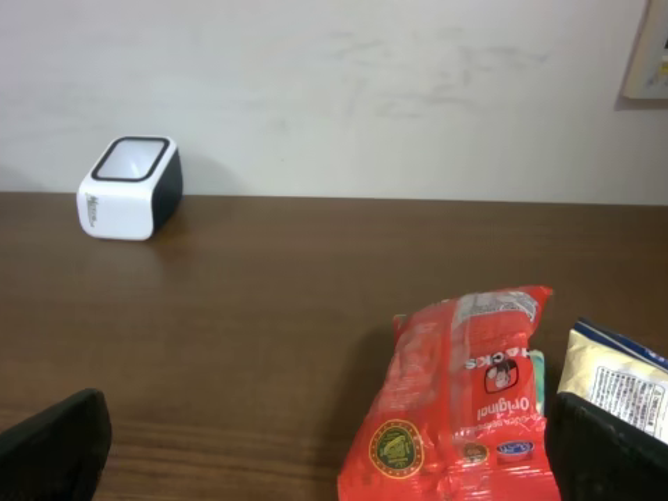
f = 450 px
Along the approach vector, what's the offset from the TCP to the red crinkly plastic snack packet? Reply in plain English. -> The approach-axis offset between the TCP and the red crinkly plastic snack packet is 7.9 cm.
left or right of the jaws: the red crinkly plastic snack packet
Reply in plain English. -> Aligning the TCP with the red crinkly plastic snack packet requires a shift to the right.
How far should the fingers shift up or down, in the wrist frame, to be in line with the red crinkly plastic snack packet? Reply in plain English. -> Looking through the wrist camera, the vertical separation between the gripper's forward line and the red crinkly plastic snack packet is 9.3 cm down.
